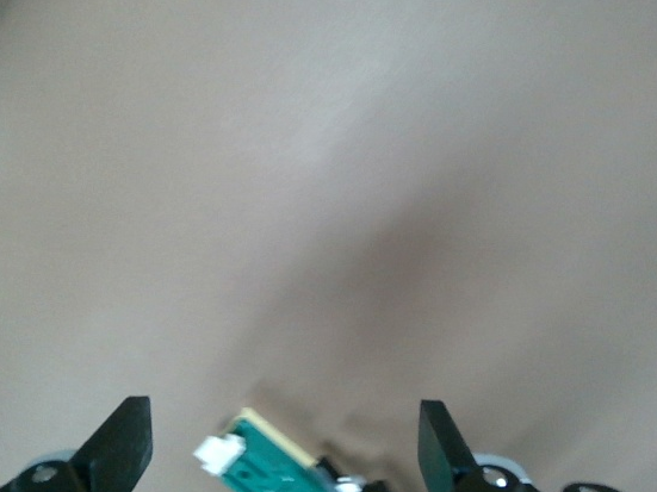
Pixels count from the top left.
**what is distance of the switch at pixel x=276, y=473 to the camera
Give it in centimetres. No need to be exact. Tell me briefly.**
Around 39 cm.

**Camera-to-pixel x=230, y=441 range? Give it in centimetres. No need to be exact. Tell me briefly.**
39 cm, roughly.

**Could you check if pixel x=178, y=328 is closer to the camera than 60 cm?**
yes

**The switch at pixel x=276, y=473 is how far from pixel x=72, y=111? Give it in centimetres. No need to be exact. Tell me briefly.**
It comes to 35 cm.

